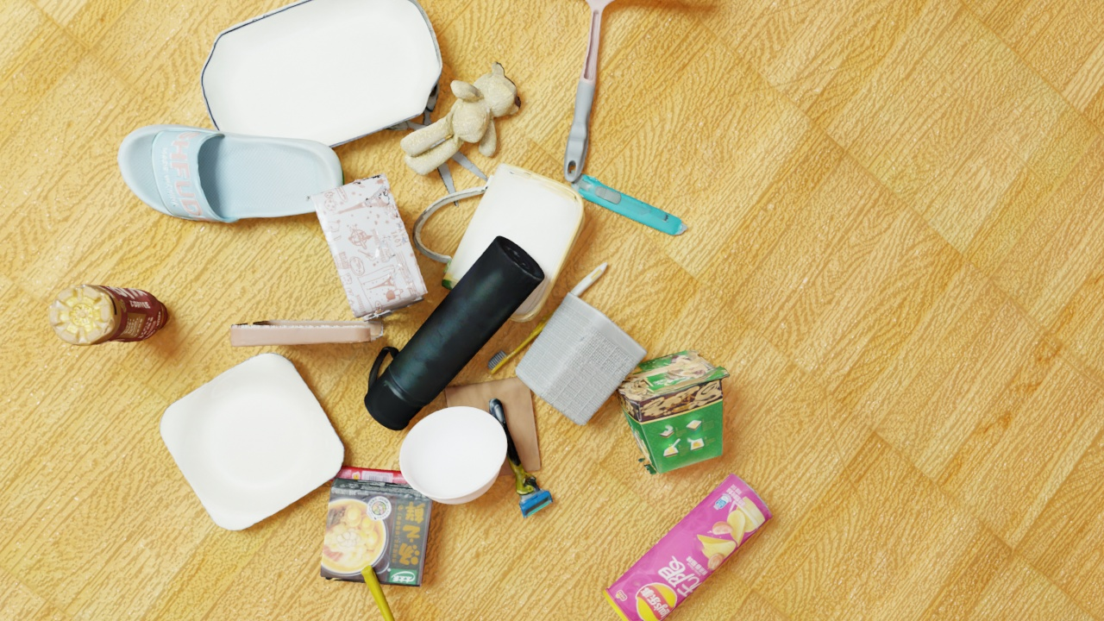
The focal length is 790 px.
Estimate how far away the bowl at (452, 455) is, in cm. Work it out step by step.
Opposite edges: (399, 455), (506, 455)
True size parallel to the image plane ≈ 11.9 cm
Size in the image = 506 - 399 = 107 px
Distance = focal length × true size / size in the image = 790 × 11.9 / 107 = 87.9 cm
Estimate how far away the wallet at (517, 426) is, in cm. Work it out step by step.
Opposite edges: (445, 388), (540, 466)
True size parallel to the image plane ≈ 14.4 cm
Size in the image = √((540 - 445)² + (466 - 388)²) = 123 px
Distance = focal length × true size / size in the image = 790 × 14.4 / 123 = 92.5 cm
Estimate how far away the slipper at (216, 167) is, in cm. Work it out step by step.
Opposite edges: (117, 158), (341, 184)
True size parallel to the image plane ≈ 24.0 cm
Size in the image = √((341 - 117)² + (184 - 158)²) = 226 px
Distance = focal length × true size / size in the image = 790 × 24.0 / 226 = 83.9 cm
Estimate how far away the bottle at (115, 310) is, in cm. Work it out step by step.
Opposite edges: (48, 314), (167, 314)
True size parallel to the image plane ≈ 12.1 cm
Size in the image = 167 - 48 = 119 px
Distance = focal length × true size / size in the image = 790 × 12.1 / 119 = 80.3 cm
